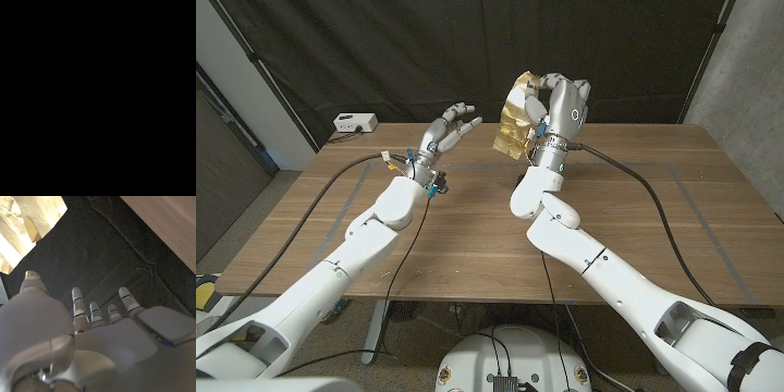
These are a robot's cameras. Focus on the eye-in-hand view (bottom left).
Question: which one closer to camera, the surface at 152,214 or the envelope at pixel 14,225?
Answer: envelope at pixel 14,225

Question: So is the surface at 71,257 further from the camera than 50in, would you say?
Answer: no

Question: Taking depth into account, what's the distance between the envelope at pixel 14,225 and the surface at 138,218, in inches? Digits only.
Answer: 21

Question: Which of the surface at 15,287 or the surface at 162,207 is the shorter distance from the camera?
Answer: surface at 162,207

Question: I need to know if the surface at 167,264 is closer than 9in to the camera.
Answer: no

Question: If I'm looking through this camera, how far away is the surface at 24,231, in inches? Digits only.
Answer: 6

